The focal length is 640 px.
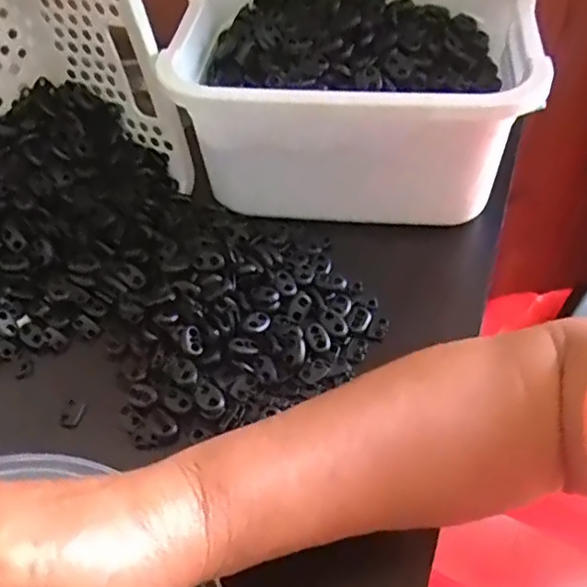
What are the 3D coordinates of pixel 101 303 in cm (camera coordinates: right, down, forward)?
(-12.8, 0.7, 43.1)

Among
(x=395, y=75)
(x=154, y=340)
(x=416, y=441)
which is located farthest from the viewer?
(x=395, y=75)

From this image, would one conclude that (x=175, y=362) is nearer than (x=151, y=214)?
Yes

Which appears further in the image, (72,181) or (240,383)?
(72,181)

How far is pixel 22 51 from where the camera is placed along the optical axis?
48.2 cm

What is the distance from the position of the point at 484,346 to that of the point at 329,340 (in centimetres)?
11.2

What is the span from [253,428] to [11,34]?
1.178ft

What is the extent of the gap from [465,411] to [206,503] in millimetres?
126

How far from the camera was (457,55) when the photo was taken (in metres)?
0.478

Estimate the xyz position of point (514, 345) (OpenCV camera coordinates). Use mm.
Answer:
(111, 26, 320)

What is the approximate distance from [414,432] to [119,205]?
0.904 ft

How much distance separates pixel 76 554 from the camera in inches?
8.81

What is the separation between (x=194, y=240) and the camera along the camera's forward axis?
0.453 m

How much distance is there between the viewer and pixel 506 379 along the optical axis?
0.303 metres

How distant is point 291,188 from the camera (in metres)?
0.457

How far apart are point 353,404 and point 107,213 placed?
247mm

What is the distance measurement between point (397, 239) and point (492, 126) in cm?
12.5

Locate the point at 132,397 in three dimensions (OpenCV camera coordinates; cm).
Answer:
(-9.7, 6.3, 38.8)

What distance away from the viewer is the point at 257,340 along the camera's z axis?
40.4 cm

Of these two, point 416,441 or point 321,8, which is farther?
point 321,8

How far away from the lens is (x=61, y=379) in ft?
1.343

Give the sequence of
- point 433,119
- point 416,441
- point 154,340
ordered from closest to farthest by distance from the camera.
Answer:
point 416,441
point 433,119
point 154,340

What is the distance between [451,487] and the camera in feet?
1.007
